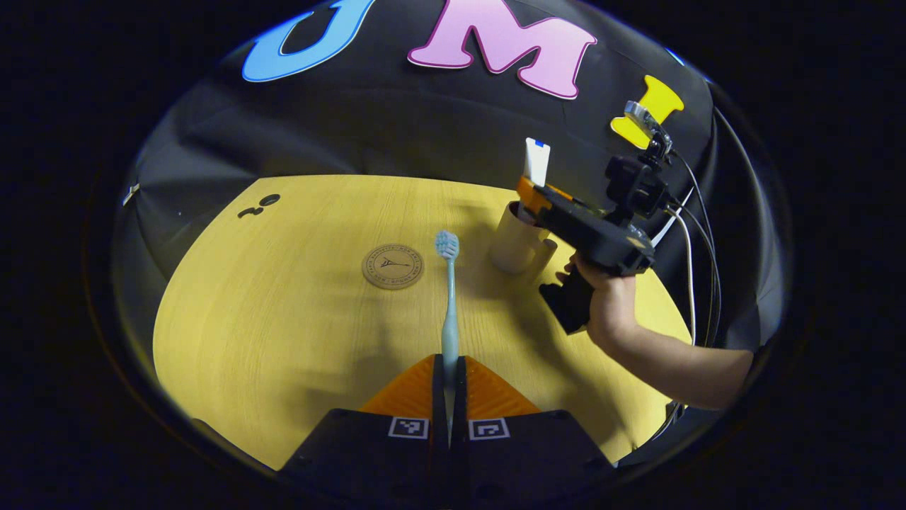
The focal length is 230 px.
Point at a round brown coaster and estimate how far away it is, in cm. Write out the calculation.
Position in the image: (393, 266)
Edges: (362, 267), (422, 267)
Apparent size = 422 − 362 = 60 px
Physical size ≈ 8.6 cm
Depth = focal length × physical size ÷ apparent size = 230 × 8.6 ÷ 60 = 33.0 cm
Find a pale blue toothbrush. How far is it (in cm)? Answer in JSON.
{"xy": [449, 297], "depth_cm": 15.6}
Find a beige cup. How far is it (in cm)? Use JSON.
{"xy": [511, 244], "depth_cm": 31.8}
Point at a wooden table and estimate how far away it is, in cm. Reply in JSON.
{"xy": [283, 319], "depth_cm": 20.7}
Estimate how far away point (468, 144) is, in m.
0.458
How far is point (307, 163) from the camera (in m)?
0.424
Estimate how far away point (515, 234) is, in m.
0.306
